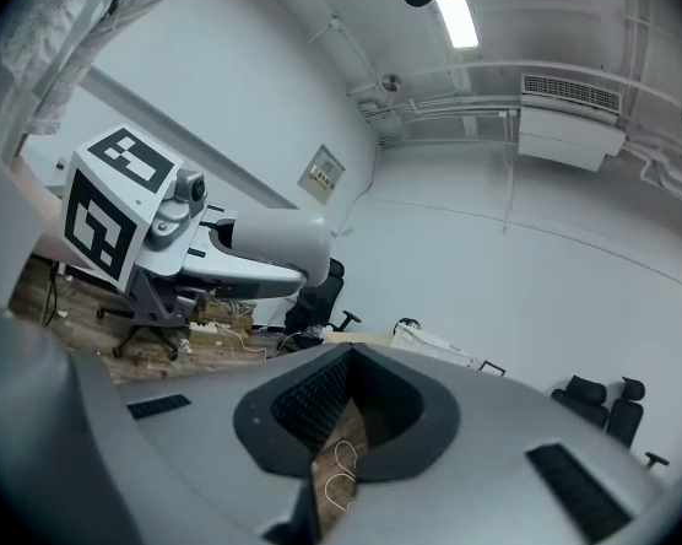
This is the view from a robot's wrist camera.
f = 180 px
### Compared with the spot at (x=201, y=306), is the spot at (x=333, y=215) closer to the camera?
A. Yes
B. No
B. No

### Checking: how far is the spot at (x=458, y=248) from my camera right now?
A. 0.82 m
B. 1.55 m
B. 1.55 m

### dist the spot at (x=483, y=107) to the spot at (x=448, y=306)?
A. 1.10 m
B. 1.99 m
B. 1.99 m

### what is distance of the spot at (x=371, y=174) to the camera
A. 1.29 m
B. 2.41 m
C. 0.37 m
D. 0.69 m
B. 2.41 m

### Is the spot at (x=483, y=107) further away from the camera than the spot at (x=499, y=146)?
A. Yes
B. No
B. No

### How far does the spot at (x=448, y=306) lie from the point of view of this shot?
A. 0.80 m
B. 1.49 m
B. 1.49 m

